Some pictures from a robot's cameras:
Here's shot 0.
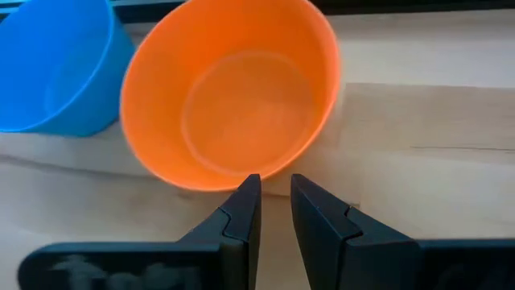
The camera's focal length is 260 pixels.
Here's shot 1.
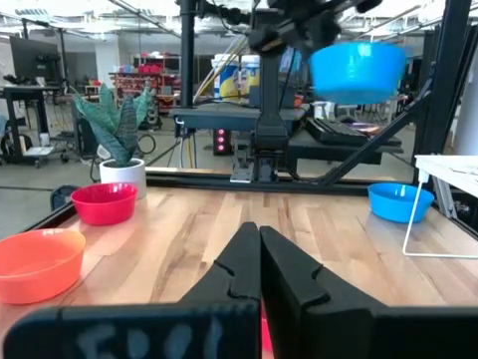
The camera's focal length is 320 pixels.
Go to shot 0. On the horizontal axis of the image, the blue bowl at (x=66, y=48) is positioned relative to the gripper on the left.
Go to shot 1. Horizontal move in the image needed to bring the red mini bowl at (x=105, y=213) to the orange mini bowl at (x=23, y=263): left.
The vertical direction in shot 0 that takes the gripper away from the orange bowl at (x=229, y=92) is down.
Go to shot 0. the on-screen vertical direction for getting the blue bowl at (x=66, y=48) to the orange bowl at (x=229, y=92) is down
